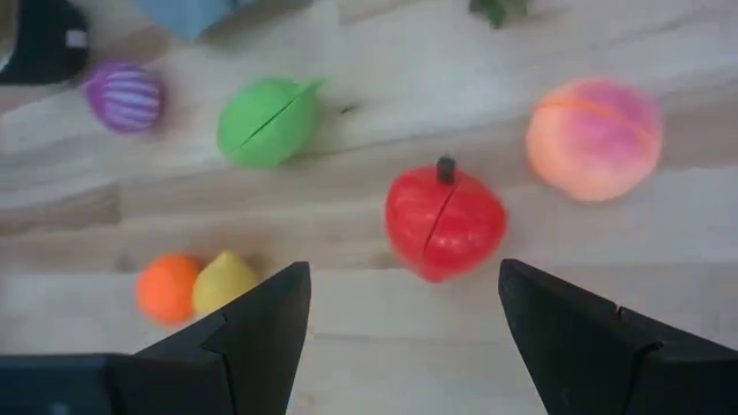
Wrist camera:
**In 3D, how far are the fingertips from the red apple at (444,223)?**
0.065 m

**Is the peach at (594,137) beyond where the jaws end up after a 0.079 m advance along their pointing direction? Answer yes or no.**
No

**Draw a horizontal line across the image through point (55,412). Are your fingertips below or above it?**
Above

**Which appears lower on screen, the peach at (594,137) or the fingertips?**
The fingertips

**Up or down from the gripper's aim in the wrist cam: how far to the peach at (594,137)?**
0.030 m up

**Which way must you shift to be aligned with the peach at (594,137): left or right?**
Right

